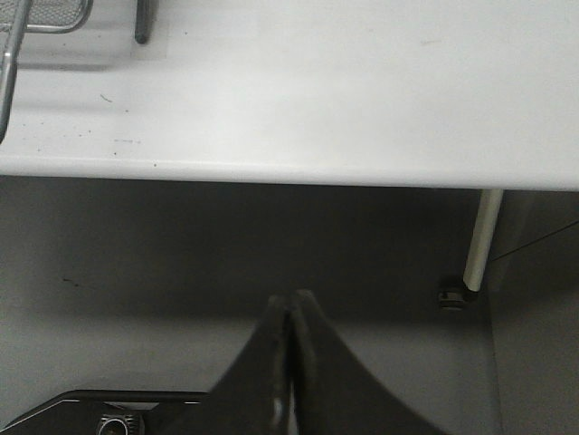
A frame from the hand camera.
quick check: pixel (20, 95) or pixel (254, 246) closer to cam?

pixel (20, 95)

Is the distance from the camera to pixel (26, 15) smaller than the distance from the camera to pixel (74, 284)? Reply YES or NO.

YES

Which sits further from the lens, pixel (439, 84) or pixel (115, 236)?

pixel (115, 236)

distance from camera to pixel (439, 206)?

113.2cm

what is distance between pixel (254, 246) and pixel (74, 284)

45.7cm

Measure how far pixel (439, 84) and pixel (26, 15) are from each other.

29.8cm

